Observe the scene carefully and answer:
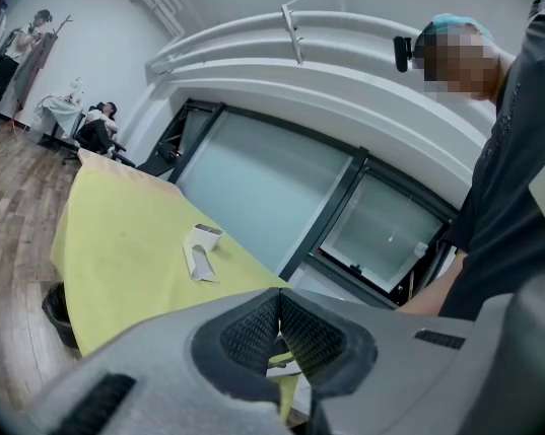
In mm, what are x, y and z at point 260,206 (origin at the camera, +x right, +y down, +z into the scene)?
(-106, -97, 1315)

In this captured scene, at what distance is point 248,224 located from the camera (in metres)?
1.333

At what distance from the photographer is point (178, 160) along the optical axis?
1485 mm

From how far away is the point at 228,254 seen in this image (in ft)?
2.336

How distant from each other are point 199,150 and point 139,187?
3.987 ft

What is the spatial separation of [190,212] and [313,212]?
86.4 centimetres

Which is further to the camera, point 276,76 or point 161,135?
point 161,135

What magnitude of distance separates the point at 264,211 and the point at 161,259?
95.5 centimetres

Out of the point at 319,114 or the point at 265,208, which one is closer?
the point at 319,114

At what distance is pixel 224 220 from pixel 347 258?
3.816ft

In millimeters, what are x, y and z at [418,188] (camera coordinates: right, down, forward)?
(1055, -206, 835)

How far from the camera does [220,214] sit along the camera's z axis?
4.767ft

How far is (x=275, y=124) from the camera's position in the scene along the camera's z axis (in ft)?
4.375

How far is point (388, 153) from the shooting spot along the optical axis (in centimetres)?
85.8

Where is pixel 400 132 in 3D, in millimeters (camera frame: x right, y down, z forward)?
(772, -513, 680)

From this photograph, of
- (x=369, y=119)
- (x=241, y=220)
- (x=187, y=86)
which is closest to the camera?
(x=369, y=119)

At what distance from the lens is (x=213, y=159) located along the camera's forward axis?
1595 mm

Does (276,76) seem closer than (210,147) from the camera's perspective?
Yes

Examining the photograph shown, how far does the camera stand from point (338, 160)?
1131 millimetres

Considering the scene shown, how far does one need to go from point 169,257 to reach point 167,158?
4.646ft

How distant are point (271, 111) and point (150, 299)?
1.566 metres

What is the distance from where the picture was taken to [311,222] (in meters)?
1.149

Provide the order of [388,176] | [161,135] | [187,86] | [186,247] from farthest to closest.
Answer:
[161,135]
[187,86]
[388,176]
[186,247]
